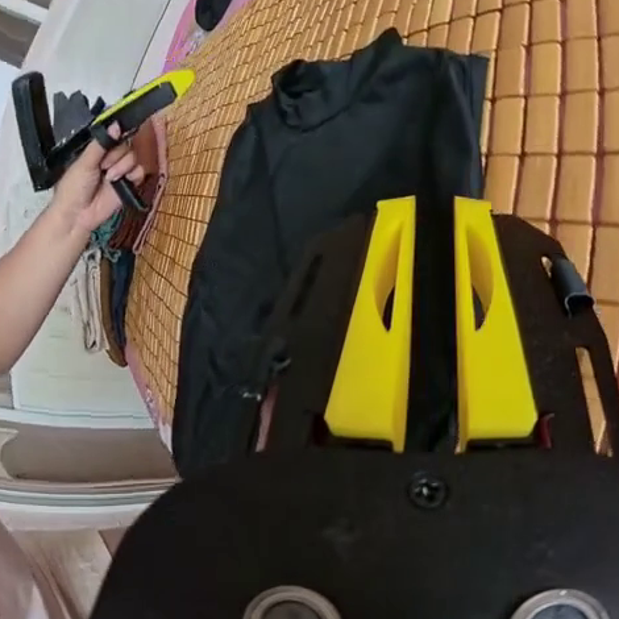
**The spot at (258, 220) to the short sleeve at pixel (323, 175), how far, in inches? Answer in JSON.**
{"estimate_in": 4.7}

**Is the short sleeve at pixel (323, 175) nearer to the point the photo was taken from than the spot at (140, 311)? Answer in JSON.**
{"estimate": true}

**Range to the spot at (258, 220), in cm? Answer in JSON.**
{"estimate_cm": 42.7}

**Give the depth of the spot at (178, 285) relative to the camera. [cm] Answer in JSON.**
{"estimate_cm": 64.7}

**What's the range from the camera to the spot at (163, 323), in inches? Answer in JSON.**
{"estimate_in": 27.9}

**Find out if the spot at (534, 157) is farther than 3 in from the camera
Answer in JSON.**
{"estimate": true}

